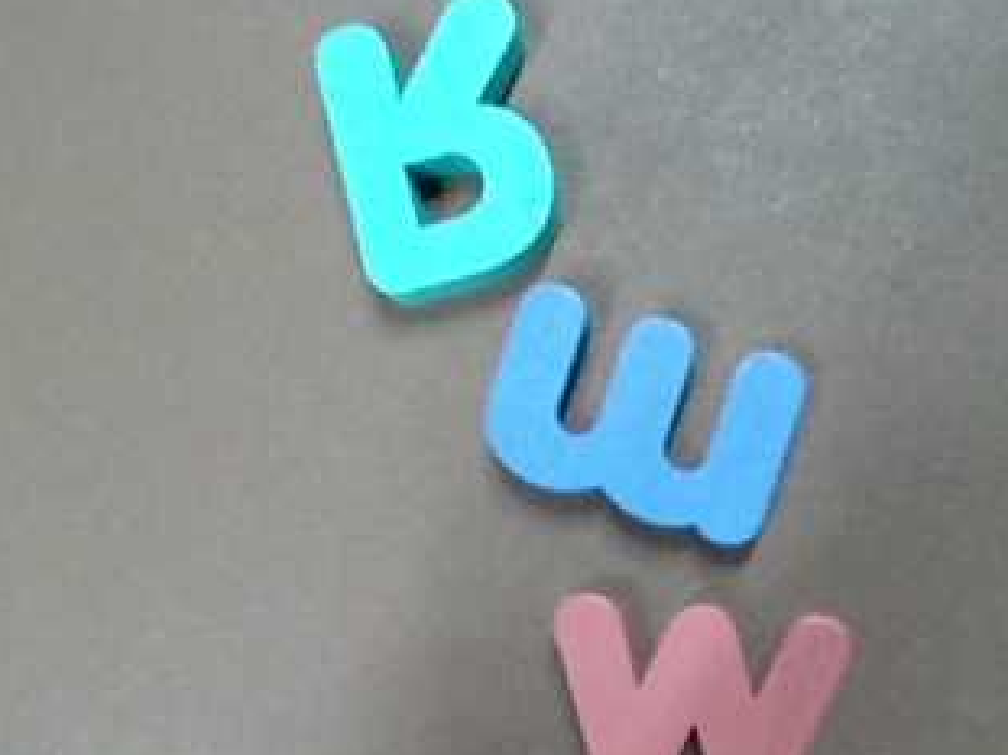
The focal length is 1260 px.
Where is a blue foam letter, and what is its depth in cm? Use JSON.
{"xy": [435, 127], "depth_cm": 15.4}
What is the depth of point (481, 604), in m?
0.160
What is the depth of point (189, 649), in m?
0.163
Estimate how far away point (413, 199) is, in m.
0.156
